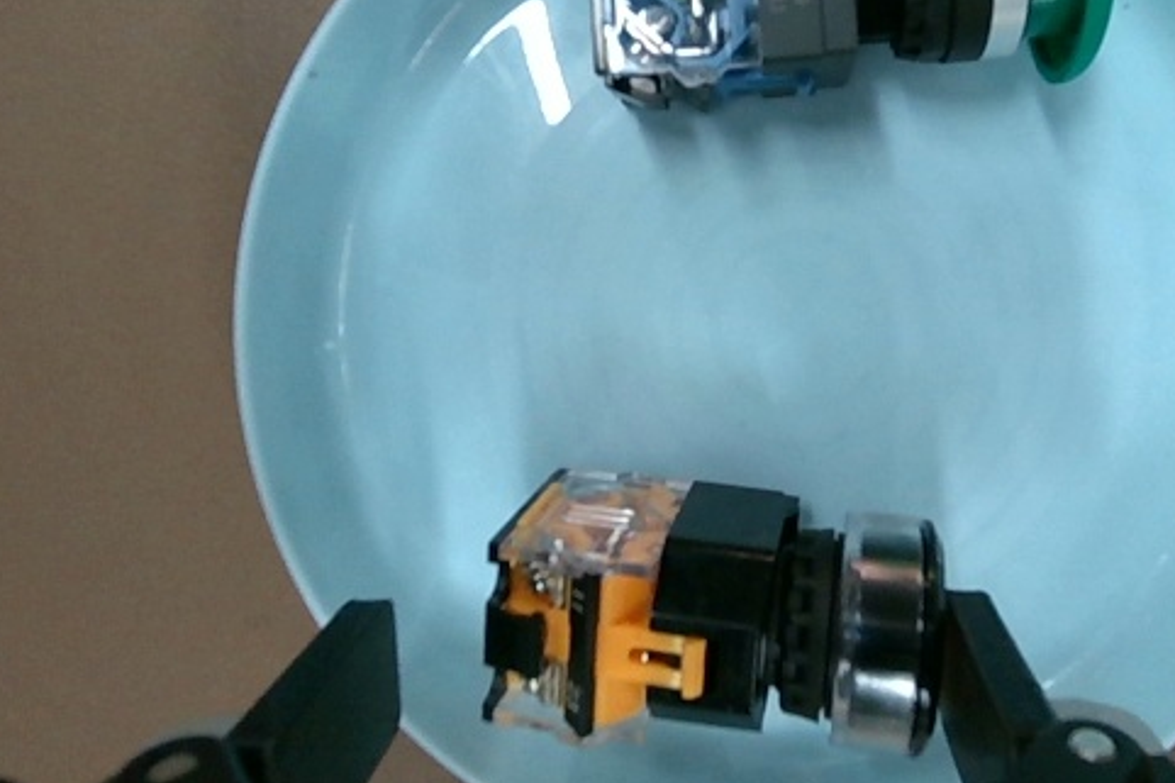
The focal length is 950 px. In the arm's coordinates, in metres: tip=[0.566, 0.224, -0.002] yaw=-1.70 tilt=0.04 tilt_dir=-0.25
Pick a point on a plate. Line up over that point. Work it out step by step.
Plate: pixel (1047, 320)
Where the gripper would land: (672, 616)
Error right in the picture ≈ 0.067 m
Error up in the picture ≈ 0.050 m
Picture right, in the arm's axes = (cos(yaw), sin(yaw)) = (cos(-1.70), sin(-1.70)) = (-0.129, -0.992)
Picture up, in the arm's axes = (-sin(yaw), cos(yaw)) = (0.992, -0.129)
Move = error right × picture right + error up × picture up = 0.067 × (-0.129, -0.992) + 0.050 × (0.992, -0.129) = (0.041, -0.073) m
New position = tip + move = (0.566, 0.224) + (0.041, -0.073) = (0.607, 0.151) m
Length of the move = √(0.041² + (-0.073)²) = 0.084 m
Lined up before moving (within 0.02 m)? 0.084 ≥ 0.02, so no
